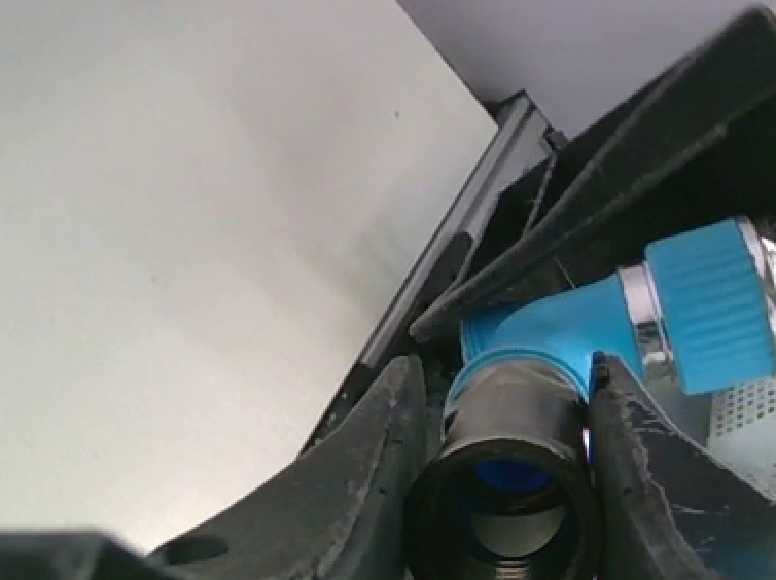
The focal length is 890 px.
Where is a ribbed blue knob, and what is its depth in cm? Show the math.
Position in the image: (698, 260)
Edges: (694, 231), (733, 383)
Size in the image = √((733 - 694)² + (383 - 231)²) = 157 px
Physical size ≈ 4.0 cm
Depth = focal length × physical size / size in the image = 890 × 4.0 / 157 = 22.7 cm
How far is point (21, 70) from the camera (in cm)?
50.9
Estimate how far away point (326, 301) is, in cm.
62.0
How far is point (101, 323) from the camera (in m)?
0.495
